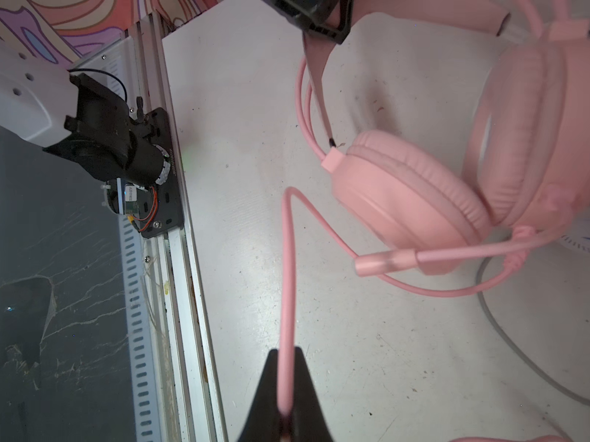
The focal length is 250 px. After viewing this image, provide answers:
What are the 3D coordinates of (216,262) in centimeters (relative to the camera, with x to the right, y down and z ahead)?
(-10.9, 5.4, 34.0)

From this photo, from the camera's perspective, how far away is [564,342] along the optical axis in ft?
0.779

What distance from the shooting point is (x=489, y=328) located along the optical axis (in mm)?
253

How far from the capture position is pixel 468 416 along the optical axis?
24.4 centimetres

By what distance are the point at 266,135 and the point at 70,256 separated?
0.381m

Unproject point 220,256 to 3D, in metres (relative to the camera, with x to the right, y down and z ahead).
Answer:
(-0.104, 0.047, 0.341)

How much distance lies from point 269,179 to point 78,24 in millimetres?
484

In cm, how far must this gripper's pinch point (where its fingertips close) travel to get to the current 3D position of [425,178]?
11.3

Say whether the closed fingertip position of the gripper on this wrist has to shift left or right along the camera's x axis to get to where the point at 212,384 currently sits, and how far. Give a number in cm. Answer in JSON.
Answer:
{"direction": "left", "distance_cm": 10.0}

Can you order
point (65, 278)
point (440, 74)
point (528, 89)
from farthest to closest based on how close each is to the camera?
point (65, 278)
point (440, 74)
point (528, 89)

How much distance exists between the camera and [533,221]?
5.61 inches

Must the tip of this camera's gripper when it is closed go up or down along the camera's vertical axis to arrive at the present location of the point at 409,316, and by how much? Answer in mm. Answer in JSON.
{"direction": "down", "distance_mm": 46}

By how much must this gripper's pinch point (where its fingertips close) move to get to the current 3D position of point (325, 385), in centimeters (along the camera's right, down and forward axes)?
(3.8, 12.2, 18.4)

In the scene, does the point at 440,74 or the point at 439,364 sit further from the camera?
the point at 440,74

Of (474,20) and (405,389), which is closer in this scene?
(474,20)

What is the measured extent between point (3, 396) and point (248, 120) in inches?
22.77

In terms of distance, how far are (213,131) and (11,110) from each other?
21.6cm

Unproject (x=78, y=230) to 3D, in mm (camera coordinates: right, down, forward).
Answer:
(-372, 15, 412)

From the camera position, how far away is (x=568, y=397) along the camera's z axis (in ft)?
0.755

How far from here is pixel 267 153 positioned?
1.151 ft

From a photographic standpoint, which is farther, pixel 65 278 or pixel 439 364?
pixel 65 278

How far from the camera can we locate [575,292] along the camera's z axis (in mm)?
242

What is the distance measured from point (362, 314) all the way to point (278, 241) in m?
0.129

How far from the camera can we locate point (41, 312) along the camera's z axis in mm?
399

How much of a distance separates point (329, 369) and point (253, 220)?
7.59 inches

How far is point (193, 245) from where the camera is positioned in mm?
355

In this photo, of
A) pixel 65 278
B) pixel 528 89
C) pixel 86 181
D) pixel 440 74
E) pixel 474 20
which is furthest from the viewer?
pixel 86 181
